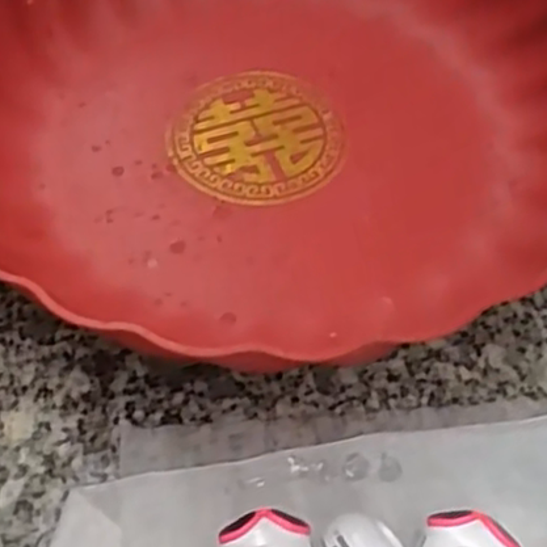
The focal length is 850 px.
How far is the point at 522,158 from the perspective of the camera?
12.32 inches

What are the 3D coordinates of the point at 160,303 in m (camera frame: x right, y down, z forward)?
(-0.037, 0.010, 0.276)

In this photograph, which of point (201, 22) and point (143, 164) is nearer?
point (143, 164)

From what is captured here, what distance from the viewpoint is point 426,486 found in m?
0.242

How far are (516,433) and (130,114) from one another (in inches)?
7.24

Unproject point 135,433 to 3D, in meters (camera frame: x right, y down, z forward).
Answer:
(-0.041, 0.048, 0.254)

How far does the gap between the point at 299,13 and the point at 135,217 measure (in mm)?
131

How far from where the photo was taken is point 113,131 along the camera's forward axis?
32.3cm

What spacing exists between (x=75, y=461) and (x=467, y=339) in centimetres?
12.7

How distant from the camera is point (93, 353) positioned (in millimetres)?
267

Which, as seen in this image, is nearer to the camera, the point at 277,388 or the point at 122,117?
the point at 277,388

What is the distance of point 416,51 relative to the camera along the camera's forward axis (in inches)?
14.10

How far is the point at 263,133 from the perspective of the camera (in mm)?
324

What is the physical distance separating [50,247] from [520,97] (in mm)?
185

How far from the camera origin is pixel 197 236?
29.2 cm

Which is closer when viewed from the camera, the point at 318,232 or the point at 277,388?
the point at 277,388

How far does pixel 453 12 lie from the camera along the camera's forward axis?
1.170ft

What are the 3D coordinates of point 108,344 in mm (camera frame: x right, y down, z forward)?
(-52, 22, 268)

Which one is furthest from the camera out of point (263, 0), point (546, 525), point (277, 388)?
point (263, 0)

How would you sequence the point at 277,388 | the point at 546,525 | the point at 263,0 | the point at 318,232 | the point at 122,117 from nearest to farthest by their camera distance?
the point at 546,525, the point at 277,388, the point at 318,232, the point at 122,117, the point at 263,0

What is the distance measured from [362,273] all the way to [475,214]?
0.158 feet

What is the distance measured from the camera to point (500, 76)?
0.336m
